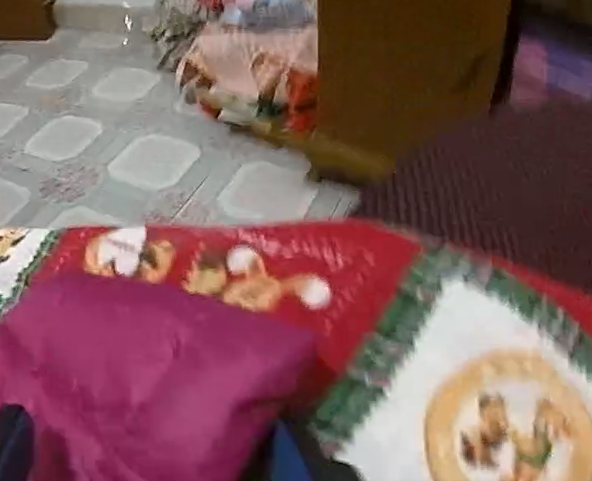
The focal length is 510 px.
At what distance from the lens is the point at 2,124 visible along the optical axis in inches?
51.96

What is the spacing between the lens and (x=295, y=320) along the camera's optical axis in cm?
15.7

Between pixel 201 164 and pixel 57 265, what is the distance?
38.51 inches

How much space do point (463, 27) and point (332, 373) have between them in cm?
77.0

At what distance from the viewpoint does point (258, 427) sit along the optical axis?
0.113 metres

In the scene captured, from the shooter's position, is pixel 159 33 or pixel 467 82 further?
pixel 159 33

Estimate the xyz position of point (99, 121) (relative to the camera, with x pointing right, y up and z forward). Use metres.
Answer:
(-0.531, 0.344, 1.316)

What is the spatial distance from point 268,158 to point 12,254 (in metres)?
0.980

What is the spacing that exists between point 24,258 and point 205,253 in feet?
0.369

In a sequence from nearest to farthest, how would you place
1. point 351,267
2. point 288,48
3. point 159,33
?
1. point 351,267
2. point 288,48
3. point 159,33

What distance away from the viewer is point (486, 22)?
0.726 metres

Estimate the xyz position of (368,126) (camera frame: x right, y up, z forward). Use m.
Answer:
(0.149, 0.219, 0.974)

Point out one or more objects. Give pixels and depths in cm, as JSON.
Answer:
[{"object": "sleeve cuff", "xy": [159, 378], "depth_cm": 12.0}]

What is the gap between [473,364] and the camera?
0.146 meters

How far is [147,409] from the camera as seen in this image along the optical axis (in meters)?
0.116

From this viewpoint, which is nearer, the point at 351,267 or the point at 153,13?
the point at 351,267

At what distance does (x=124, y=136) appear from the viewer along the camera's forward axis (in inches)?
49.68

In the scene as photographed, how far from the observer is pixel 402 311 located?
0.522 feet
